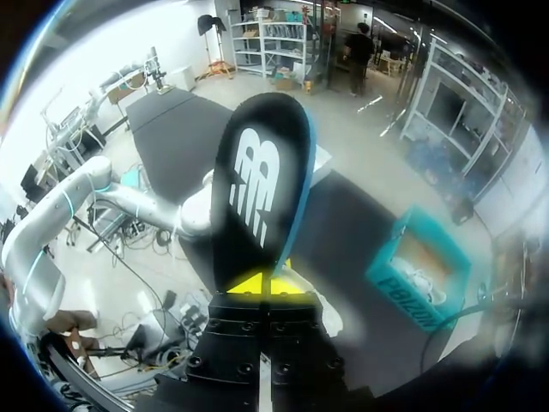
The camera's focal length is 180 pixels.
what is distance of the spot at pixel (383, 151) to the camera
Looks like 1.97 metres.
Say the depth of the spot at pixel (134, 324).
Looks like 1.01 metres.
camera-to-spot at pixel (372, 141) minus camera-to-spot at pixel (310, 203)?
1.40 metres.
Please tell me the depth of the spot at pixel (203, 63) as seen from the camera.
It's roughly 3.40 metres from the lens.
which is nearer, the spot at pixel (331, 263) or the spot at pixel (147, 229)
The spot at pixel (331, 263) is the nearer one.
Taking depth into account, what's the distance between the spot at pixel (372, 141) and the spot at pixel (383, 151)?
Roughly 0.23 metres.
